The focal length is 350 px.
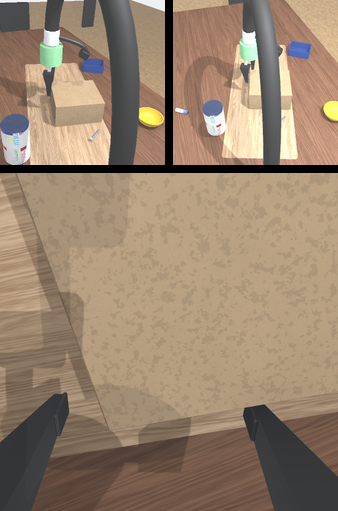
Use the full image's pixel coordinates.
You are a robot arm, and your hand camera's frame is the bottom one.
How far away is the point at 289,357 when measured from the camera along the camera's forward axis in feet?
0.428

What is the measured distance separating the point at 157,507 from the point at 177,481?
1.28 inches

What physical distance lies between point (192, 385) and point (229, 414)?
118 millimetres

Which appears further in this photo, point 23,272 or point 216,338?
point 23,272

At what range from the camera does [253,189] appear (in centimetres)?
10.4

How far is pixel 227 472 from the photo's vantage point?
10.61 inches

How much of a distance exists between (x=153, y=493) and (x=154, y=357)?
7.36 inches

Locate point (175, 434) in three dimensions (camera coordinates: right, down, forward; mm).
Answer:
(5, 65, 251)

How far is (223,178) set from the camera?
10.3 centimetres

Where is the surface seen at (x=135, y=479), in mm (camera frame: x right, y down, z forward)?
(-26, 106, 271)

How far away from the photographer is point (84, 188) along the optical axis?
0.103 metres

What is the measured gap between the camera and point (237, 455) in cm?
26.2

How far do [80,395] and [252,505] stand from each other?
167 millimetres

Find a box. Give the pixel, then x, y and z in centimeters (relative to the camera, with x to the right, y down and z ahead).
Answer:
[215,286], at (1.5, -1.8, 11.8)

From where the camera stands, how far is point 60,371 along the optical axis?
22.5 centimetres

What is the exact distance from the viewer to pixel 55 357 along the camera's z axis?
0.220 m
